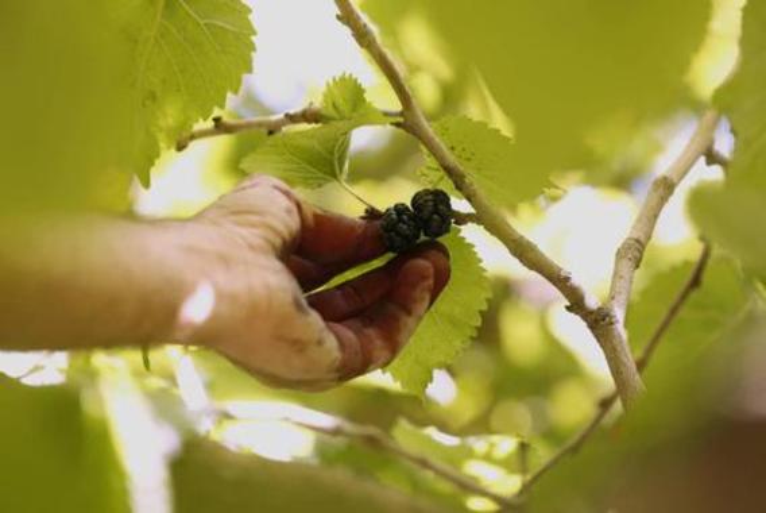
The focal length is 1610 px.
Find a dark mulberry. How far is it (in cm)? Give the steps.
Location: (433, 212)
Opposite edges: (426, 189), (438, 236)
Span in pixels = √((438 − 426)² + (236 − 189)²) = 49 px
Actual span ≈ 2.1 cm
Depth = focal length × actual span ÷ span in pixels = 1610 × 2.1 ÷ 49 = 69.0 cm
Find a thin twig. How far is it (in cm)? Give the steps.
Location: (382, 446)
Opposite edges: (217, 408), (517, 502)
Span in pixels = √((517 − 217)² + (502 − 408)²) = 314 px
Actual span ≈ 16.9 cm
Depth = focal length × actual span ÷ span in pixels = 1610 × 16.9 ÷ 314 = 86.7 cm
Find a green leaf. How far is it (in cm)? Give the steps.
Location: (445, 319)
Opposite edges: (410, 392), (475, 251)
Span in pixels = √((475 − 410)² + (392 − 251)²) = 155 px
Actual span ≈ 7.0 cm
Depth = focal length × actual span ÷ span in pixels = 1610 × 7.0 ÷ 155 = 72.7 cm
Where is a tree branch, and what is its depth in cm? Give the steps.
Location: (641, 365)
Opposite edges: (519, 497), (708, 246)
Span in pixels = √((708 − 519)² + (497 − 246)²) = 314 px
Actual span ≈ 15.9 cm
Depth = focal length × actual span ÷ span in pixels = 1610 × 15.9 ÷ 314 = 81.5 cm
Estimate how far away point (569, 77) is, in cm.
36.4
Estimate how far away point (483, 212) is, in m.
0.68
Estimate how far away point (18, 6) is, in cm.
34.7
